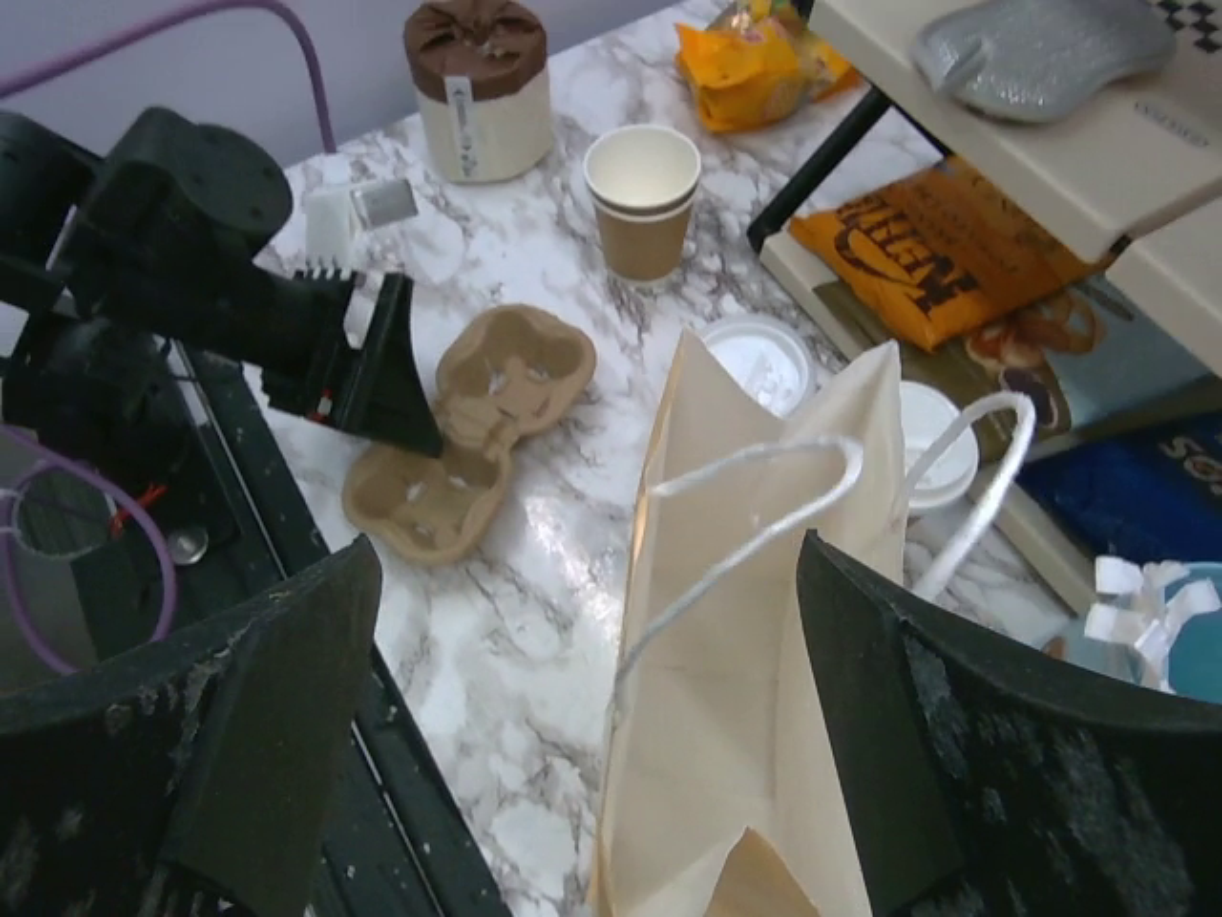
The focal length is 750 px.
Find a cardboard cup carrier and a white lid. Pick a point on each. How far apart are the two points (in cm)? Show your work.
Cardboard cup carrier: at (516, 371), depth ≈ 59.9 cm
White lid: at (760, 352), depth ≈ 54.6 cm
Gap across the image ≈ 18.5 cm
Depth gap = 59.9 - 54.6 = 5.3 cm
Straight-line distance = sqrt(gap across the image^2 + depth gap^2) = sqrt(18.5^2 + 5.3^2) = 19.2 cm
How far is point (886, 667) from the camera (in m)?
0.101
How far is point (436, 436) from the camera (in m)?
0.499
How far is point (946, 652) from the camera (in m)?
0.088
